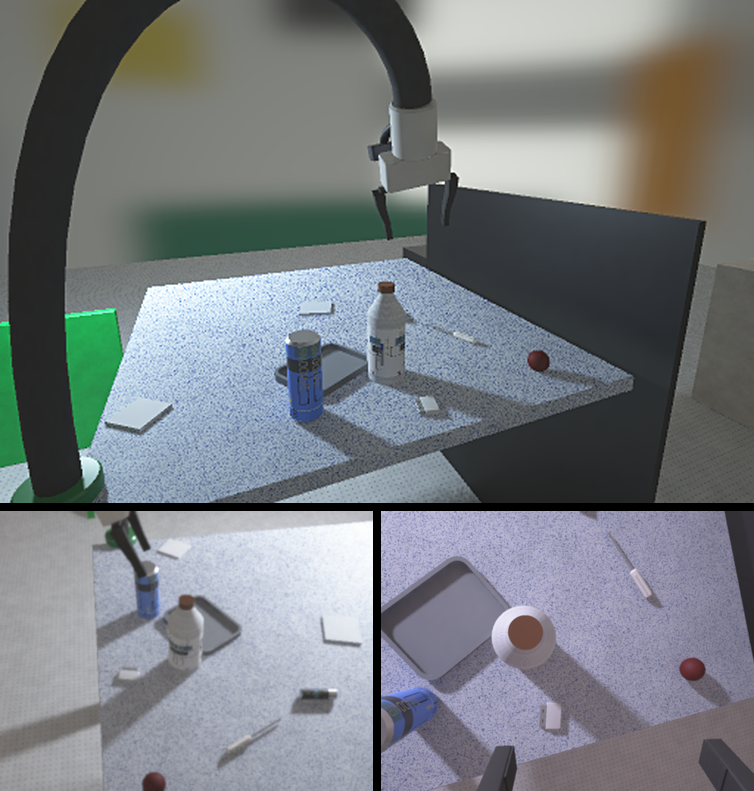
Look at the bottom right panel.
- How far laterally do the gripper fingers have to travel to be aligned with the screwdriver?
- 99 millimetres right
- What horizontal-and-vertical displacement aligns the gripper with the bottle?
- 54 millimetres left and 18 millimetres up
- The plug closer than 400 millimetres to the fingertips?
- Yes
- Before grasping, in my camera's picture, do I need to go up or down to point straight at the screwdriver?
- Up
